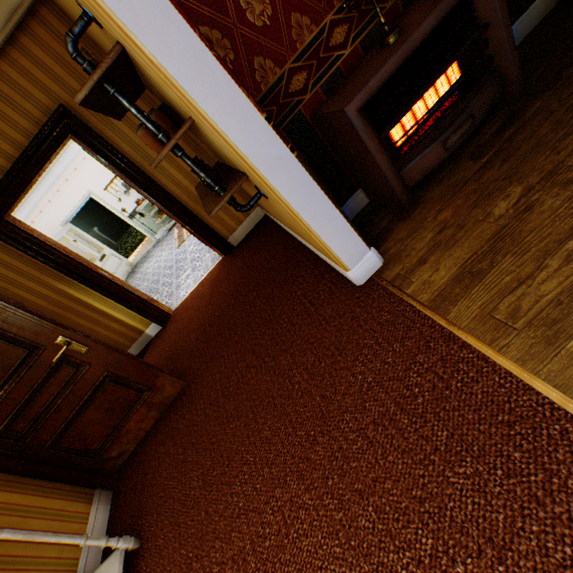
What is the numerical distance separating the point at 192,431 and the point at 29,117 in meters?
3.58

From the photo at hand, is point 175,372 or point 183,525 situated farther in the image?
point 175,372

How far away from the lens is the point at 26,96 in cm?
291

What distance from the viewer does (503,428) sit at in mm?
1134

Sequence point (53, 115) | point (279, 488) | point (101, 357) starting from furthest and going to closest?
point (53, 115), point (101, 357), point (279, 488)

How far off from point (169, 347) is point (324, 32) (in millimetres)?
3653

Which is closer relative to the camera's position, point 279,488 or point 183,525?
point 279,488

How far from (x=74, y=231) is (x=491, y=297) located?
34.6ft

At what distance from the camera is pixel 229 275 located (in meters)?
3.85

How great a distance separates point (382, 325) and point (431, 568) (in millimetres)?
1082

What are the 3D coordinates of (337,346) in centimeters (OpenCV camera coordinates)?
(35, 40, 193)

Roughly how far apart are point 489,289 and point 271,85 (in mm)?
1899

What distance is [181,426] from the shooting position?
8.59 feet

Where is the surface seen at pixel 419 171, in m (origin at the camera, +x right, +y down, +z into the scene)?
(0.99, -0.85, 2.13)

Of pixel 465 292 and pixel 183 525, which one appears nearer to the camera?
pixel 465 292

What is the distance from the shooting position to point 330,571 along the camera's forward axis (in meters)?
1.25

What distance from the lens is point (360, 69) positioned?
199 cm

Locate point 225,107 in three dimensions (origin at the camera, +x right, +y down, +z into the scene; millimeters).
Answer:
(-290, -845, 1355)

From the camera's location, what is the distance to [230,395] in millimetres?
2398

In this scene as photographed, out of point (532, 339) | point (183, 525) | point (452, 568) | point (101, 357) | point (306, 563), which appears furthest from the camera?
point (101, 357)

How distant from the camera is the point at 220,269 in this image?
4.19 m

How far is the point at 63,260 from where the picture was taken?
11.9 ft

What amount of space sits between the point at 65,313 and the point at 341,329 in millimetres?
3913
